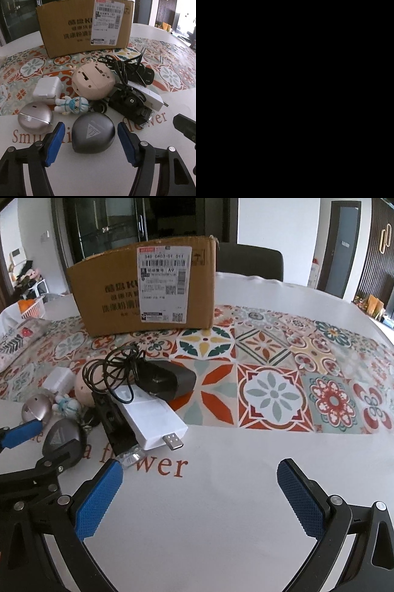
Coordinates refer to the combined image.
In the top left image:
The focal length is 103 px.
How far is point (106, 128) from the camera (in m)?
0.114
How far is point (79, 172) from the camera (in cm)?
10.8
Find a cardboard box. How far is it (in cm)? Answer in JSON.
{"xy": [85, 26], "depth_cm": 19.7}
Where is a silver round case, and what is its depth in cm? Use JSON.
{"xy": [35, 117], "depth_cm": 12.6}
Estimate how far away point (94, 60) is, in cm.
23.7
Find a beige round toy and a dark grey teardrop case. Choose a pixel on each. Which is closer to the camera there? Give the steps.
Beige round toy: pixel (93, 83), depth ≈ 15.1 cm
Dark grey teardrop case: pixel (93, 133), depth ≈ 11.1 cm
Comparison: 11.1 < 15.1
Closer: dark grey teardrop case
